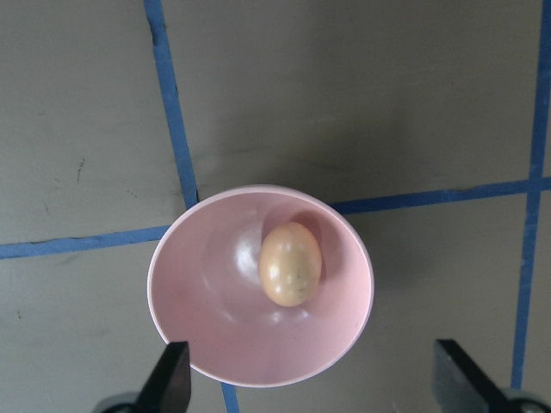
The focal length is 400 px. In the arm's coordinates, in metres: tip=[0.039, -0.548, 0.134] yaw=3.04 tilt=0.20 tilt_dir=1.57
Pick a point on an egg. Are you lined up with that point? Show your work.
Egg: at (289, 260)
Going straight down, the gripper lands at: (294, 251)
Offset right in the image ≈ -0.002 m
Offset up in the image ≈ -0.005 m
Image right, in the arm's axes = (cos(yaw), sin(yaw)) = (cos(3.04), sin(3.04)) = (-0.995, 0.101)
Image up, in the arm's axes = (-sin(yaw), cos(yaw)) = (-0.101, -0.995)
Move = offset right * image right + offset up * image up = -0.002 * (-0.995, 0.101) + (-0.005) * (-0.101, -0.995) = (0.002, 0.005) m
Goal = tip + move = (0.039, -0.548) + (0.002, 0.005) = (0.041, -0.543) m
Length of the move = sqrt(0.002^2 + 0.005^2) = 0.005 m
Lined up (within 0.02 m)? 0.005 < 0.02, so yes
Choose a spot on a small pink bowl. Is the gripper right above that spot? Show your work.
Small pink bowl: at (250, 342)
Going straight down, the gripper lands at: (294, 251)
Offset right in the image ≈ -0.030 m
Offset up in the image ≈ -0.067 m
Image right, in the arm's axes = (cos(yaw), sin(yaw)) = (cos(3.04), sin(3.04)) = (-0.995, 0.101)
Image up, in the arm's axes = (-sin(yaw), cos(yaw)) = (-0.101, -0.995)
Move = offset right * image right + offset up * image up = -0.030 * (-0.995, 0.101) + (-0.067) * (-0.101, -0.995) = (0.037, 0.064) m
Goal = tip + move = (0.039, -0.548) + (0.037, 0.064) = (0.076, -0.484) m
Length of the move = sqrt(0.037^2 + 0.064^2) = 0.074 m
Lined up (within 0.02 m)? 0.074 >= 0.02, so no
